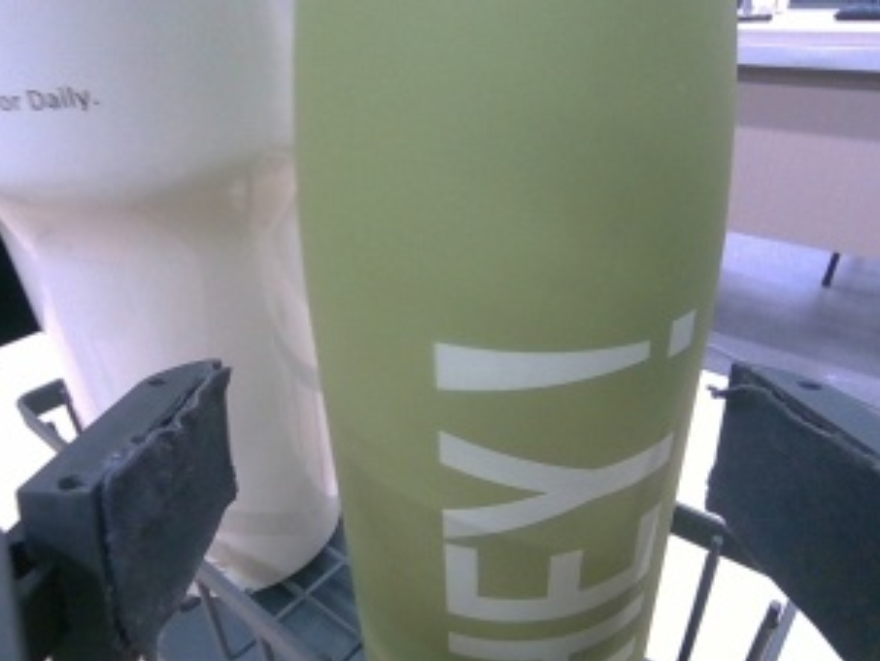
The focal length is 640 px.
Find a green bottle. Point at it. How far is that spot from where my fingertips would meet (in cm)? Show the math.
Where the fingertips would meet: at (462, 386), depth ≈ 11.2 cm
Green bottle: at (514, 123), depth ≈ 5.8 cm
Forward = object depth - fingertip depth = 5.8 - 11.2 = -5.4 cm
Right of the fingertips ≈ 0.1 cm
Down from the fingertips ≈ -2.7 cm
Distance = √(forward² + right² + down²) = √((-5.4)² + 0.1² + (-2.7)²) = 6.0 cm
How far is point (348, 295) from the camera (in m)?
0.091
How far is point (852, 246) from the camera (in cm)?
133.4
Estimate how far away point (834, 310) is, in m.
1.765
